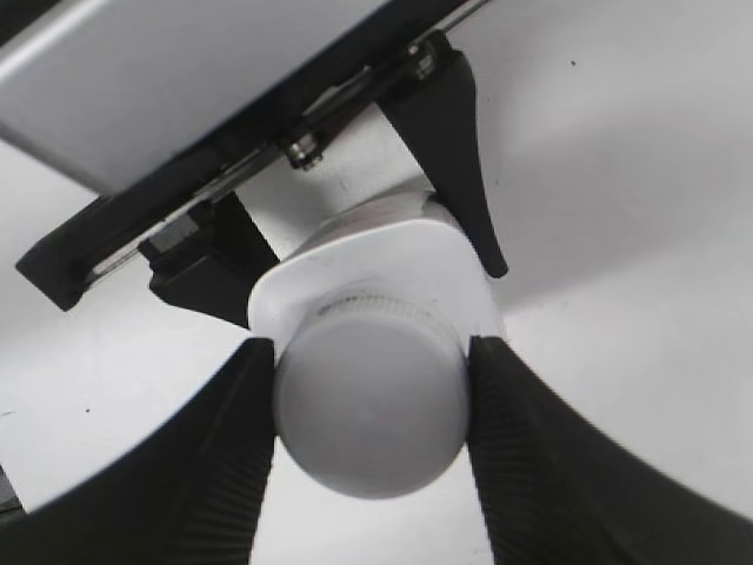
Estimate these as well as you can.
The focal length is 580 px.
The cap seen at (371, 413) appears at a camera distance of 9.8 centimeters.
